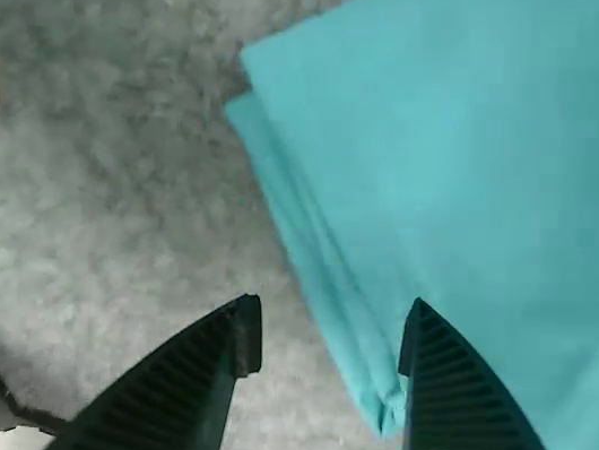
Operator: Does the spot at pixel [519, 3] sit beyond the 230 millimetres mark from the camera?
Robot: nope
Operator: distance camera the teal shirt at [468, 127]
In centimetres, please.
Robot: The depth is 11.3 centimetres.
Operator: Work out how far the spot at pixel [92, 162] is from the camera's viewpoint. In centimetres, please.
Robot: 13.2 centimetres, roughly.
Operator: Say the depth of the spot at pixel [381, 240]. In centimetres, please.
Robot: Close to 13.5 centimetres.
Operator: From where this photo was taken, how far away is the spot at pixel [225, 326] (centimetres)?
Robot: Roughly 11.7 centimetres from the viewpoint.
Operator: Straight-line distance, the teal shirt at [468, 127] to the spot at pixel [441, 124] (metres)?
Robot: Roughly 0.006 metres in a straight line.
